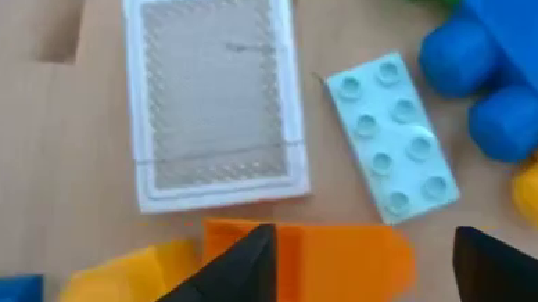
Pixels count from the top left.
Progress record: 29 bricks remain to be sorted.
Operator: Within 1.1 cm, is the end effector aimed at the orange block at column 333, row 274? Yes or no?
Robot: No.
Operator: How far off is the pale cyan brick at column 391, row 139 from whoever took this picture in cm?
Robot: 17.2
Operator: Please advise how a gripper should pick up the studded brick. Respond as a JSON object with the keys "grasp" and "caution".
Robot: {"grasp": "Align the fingers with the two long sides of the brick and close them gently.", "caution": "Avoid knocking the neighbouring objects while approaching."}
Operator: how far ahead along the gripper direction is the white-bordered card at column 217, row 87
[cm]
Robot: 7.3
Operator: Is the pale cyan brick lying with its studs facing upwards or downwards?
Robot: The pale cyan brick is lying with its studs facing upwards.
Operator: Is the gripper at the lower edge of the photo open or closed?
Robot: It is open.
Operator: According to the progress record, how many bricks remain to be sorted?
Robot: The record states that 29 bricks remain to be sorted.
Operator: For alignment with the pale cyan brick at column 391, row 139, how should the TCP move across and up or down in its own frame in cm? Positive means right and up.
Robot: 1.3, 0.6
